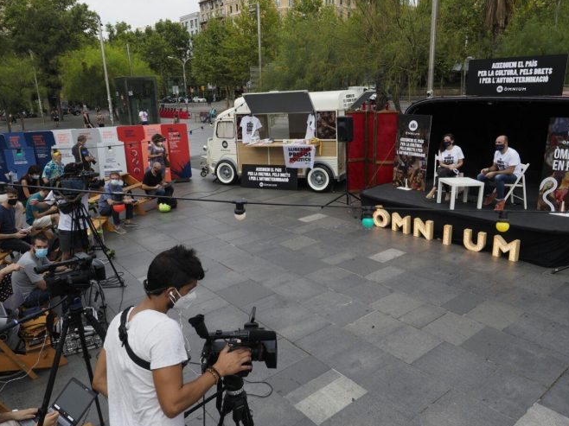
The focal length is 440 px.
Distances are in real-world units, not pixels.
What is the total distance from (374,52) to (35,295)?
18222mm

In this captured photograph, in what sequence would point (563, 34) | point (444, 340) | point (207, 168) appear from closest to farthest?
point (444, 340) → point (207, 168) → point (563, 34)

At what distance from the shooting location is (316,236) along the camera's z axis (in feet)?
32.8

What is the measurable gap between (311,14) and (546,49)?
15695 millimetres

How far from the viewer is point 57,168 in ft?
38.0

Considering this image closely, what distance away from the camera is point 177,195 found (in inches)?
555

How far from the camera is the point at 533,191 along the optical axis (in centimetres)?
1123

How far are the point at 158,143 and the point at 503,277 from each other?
1009 cm

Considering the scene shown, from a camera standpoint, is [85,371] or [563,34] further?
[563,34]

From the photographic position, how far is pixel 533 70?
912cm

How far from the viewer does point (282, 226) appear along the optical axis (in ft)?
35.4

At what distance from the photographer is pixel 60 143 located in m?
14.6

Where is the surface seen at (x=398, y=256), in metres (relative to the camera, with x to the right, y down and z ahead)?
(2.27, 0.86, 8.65)

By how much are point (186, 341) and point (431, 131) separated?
10.2 metres

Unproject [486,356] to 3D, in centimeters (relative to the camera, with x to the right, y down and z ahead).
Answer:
(248, 176, 531)

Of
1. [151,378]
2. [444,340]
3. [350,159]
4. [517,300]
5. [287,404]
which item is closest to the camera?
[151,378]

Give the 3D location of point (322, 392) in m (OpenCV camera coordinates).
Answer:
(0.41, 1.98, 4.77)

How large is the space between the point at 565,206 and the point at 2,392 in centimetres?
969

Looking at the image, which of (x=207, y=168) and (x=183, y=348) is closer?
(x=183, y=348)

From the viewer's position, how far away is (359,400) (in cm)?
463

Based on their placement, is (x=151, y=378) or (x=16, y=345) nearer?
(x=151, y=378)

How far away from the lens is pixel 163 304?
232 centimetres

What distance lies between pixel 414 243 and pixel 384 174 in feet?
11.5
